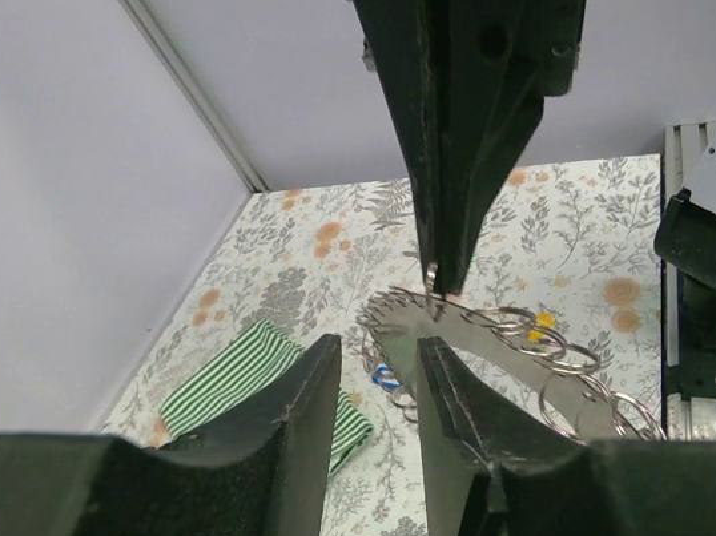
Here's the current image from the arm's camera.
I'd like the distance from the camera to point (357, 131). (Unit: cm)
88.9 cm
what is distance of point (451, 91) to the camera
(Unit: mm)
139 mm
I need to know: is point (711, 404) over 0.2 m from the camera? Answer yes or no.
Yes
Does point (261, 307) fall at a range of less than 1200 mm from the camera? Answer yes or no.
Yes
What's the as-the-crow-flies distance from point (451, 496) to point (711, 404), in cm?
48.6 cm
